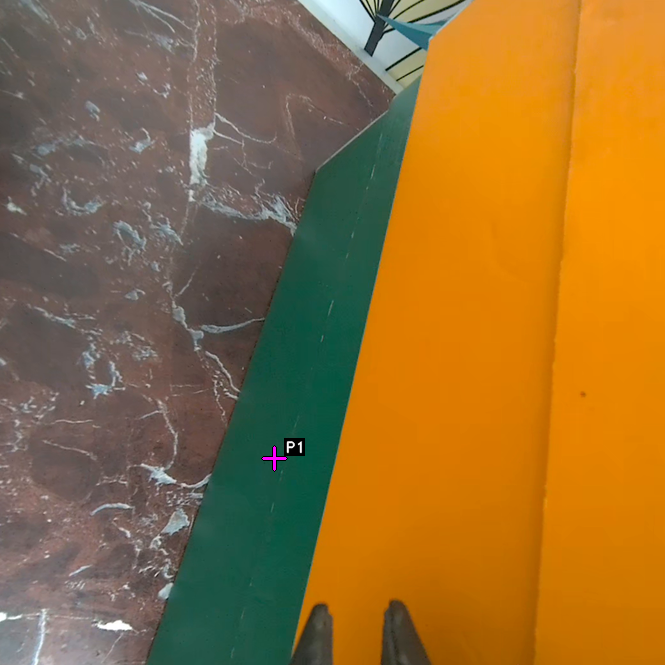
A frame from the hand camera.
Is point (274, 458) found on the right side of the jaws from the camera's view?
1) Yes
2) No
2) No

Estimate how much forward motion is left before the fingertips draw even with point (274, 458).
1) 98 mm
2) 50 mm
1) 98 mm

